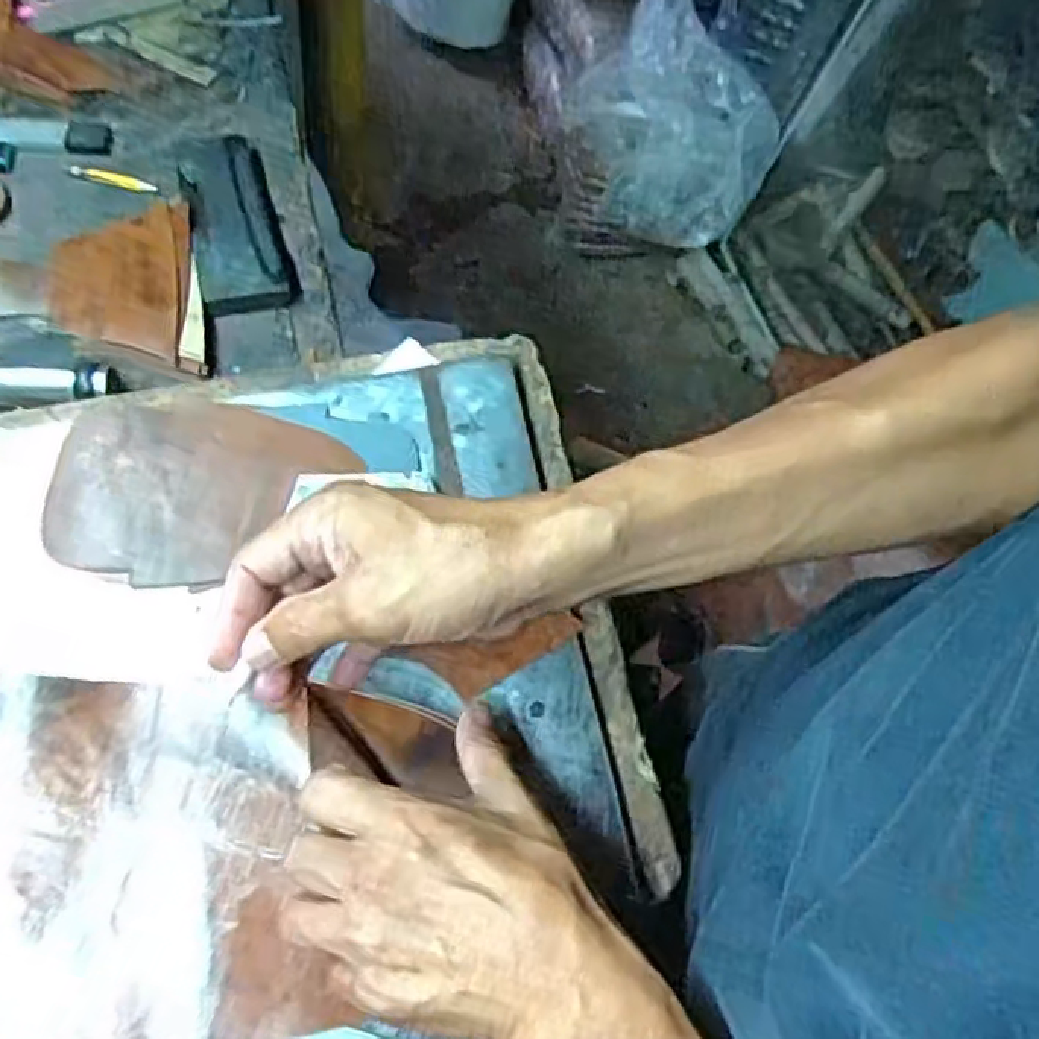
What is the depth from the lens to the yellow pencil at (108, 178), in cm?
61.5
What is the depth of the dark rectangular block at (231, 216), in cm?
60.1
